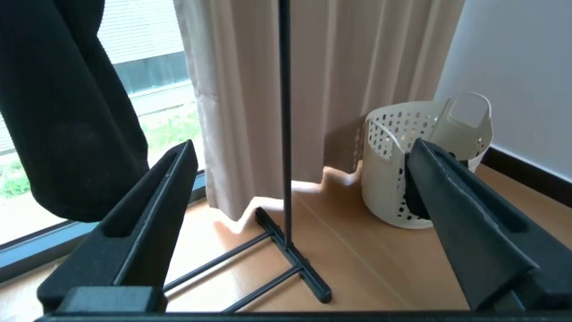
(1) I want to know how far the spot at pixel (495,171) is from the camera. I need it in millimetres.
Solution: Approximately 1279 millimetres.
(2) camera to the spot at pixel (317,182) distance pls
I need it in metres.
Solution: Approximately 1.190 metres.
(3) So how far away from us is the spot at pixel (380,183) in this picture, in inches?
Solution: Approximately 37.9 inches.
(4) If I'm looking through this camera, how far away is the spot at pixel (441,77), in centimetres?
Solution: Approximately 137.4 centimetres.
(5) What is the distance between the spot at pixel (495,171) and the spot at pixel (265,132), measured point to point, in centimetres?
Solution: Approximately 104.9 centimetres.
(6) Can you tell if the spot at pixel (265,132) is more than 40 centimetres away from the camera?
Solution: Yes.
